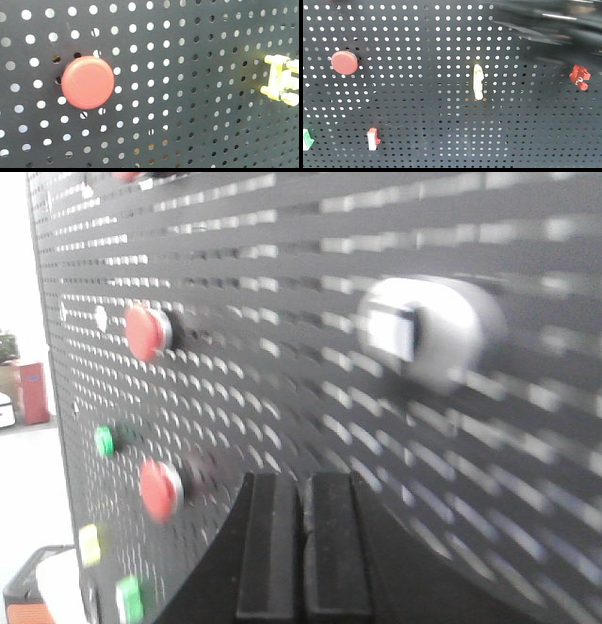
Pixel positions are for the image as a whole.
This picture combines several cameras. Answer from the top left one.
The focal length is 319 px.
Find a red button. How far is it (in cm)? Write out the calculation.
Position in the image: (87, 83)
Edges: (87, 55), (87, 109)
Span in the image = 109 - 55 = 54 px
True span ≈ 3.8 cm
Distance from the camera = focal length * true span / span in the image = 319 * 3.8 / 54 = 22.4 cm
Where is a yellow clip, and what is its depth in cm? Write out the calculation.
Position in the image: (283, 79)
Edges: (278, 101), (286, 56)
Span in the image = sqrt((286 - 278)^2 + (101 - 56)^2) = 46 px
True span ≈ 4.3 cm
Distance from the camera = focal length * true span / span in the image = 319 * 4.3 / 46 = 29.8 cm
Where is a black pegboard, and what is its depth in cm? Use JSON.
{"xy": [205, 141], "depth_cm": 33.2}
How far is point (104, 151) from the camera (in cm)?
27.8
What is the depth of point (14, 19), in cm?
21.2
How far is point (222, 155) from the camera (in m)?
0.353
